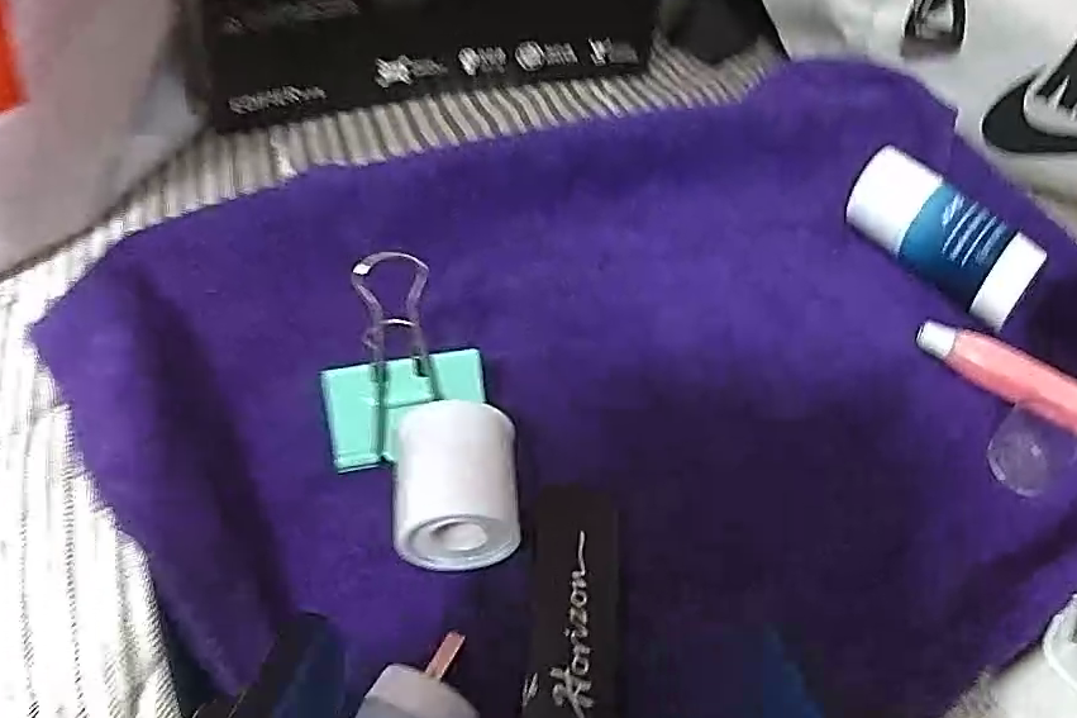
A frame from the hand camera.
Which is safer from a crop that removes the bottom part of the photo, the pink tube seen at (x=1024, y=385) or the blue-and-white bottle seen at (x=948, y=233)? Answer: the blue-and-white bottle
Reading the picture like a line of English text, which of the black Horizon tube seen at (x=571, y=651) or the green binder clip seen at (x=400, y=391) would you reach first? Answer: the green binder clip
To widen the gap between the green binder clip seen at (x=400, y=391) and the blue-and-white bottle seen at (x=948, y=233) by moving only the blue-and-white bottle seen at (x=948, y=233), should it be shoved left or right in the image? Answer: right
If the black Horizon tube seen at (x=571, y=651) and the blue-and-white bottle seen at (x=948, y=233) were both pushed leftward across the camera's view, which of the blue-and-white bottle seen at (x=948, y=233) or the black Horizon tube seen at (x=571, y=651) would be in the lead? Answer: the black Horizon tube
